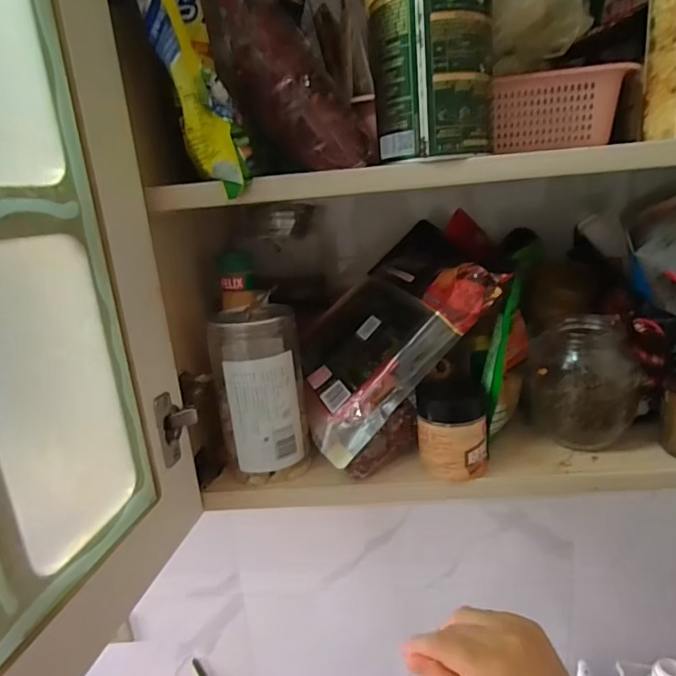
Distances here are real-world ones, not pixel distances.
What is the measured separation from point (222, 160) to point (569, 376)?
362 millimetres

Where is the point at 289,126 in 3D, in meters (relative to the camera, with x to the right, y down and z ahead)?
(-0.040, -0.177, 0.414)

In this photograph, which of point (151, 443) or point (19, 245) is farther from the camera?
point (151, 443)

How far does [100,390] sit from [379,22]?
338 mm

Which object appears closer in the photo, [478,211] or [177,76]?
[177,76]

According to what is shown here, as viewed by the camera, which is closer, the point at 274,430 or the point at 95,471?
the point at 95,471

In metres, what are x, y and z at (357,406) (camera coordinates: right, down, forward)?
(0.018, 0.062, 0.449)

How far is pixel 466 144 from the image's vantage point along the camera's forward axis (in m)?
0.379

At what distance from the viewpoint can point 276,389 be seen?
0.443 meters

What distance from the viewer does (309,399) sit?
48.7cm

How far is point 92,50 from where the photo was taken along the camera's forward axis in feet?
1.075

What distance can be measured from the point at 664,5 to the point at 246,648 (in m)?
1.041

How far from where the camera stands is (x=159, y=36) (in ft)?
1.179

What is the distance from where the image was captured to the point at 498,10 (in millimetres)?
399

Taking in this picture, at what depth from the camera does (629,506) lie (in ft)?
2.556

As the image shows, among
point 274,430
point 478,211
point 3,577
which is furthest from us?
point 478,211

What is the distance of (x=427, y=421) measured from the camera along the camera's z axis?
448 mm

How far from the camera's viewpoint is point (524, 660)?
0.333 m

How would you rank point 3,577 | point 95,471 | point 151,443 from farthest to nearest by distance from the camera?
point 151,443 > point 95,471 > point 3,577

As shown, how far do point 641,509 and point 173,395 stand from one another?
29.68 inches

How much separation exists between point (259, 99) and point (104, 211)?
0.542ft

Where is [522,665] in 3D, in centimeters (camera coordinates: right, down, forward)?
(12.4, 22.0, 33.1)

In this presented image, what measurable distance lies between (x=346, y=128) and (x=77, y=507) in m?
0.348
